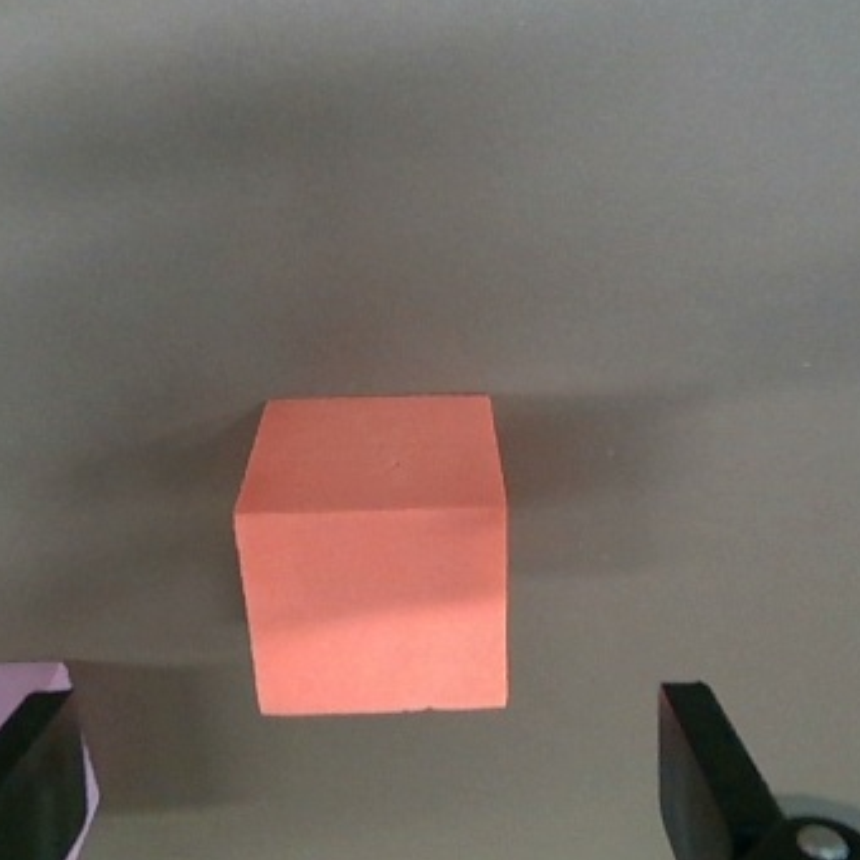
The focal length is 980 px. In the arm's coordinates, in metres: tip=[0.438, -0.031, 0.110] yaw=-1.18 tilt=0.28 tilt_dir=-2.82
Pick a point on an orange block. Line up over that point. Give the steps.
Orange block: pixel (373, 497)
Going straight down, the gripper lands at: (394, 479)
Offset right in the image ~ -0.004 m
Offset up in the image ~ -0.003 m
Image right, in the arm's axes = (cos(yaw), sin(yaw)) = (cos(-1.18), sin(-1.18)) = (0.381, -0.925)
Image up, in the arm's axes = (-sin(yaw), cos(yaw)) = (0.925, 0.381)
Move = offset right * image right + offset up * image up = -0.004 * (0.381, -0.925) + (-0.003) * (0.925, 0.381) = (-0.004, 0.003) m
Target = tip + move = (0.438, -0.031) + (-0.004, 0.003) = (0.434, -0.028) m
Length of the move = sqrt((-0.004)**2 + 0.003**2) = 0.005 m
Lined up already (within 0.02 m)? 0.005 < 0.02, so yes
